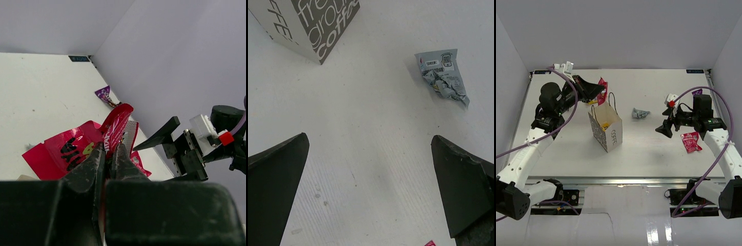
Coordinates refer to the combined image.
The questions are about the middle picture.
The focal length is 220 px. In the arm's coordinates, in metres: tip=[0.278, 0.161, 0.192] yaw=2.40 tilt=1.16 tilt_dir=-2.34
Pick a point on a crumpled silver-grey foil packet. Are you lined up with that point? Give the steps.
Crumpled silver-grey foil packet: at (443, 78)
Where the gripper would land if it went straight down: (366, 159)
Gap right in the picture ≈ 0.109 m
Gap up in the picture ≈ 0.115 m
Picture right, in the arm's axes = (cos(yaw), sin(yaw)) = (cos(2.40), sin(2.40)) = (-0.737, 0.675)
Picture up, in the arm's axes = (-sin(yaw), cos(yaw)) = (-0.675, -0.737)
Move = gap right × picture right + gap up × picture up = 0.109 × (-0.737, 0.675) + 0.115 × (-0.675, -0.737) = (-0.158, -0.011) m
New position = tip + move = (0.278, 0.161) + (-0.158, -0.011) = (0.120, 0.150) m
Distance to move = √((-0.158)² + (-0.011)²) = 0.158 m
Lined up (within 0.02 m)? 0.158 ≥ 0.02, so no
